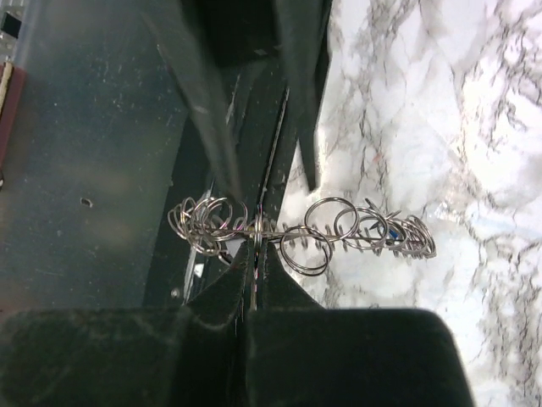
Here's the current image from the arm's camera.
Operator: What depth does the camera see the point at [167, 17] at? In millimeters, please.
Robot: ~109mm.
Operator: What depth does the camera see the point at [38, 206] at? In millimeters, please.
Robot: ~505mm.
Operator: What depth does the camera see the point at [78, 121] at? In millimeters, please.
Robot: ~498mm.
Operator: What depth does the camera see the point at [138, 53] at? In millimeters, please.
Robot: ~473mm.
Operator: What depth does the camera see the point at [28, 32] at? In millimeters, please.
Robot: ~558mm.
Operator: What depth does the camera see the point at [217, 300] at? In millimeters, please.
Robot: ~84mm.
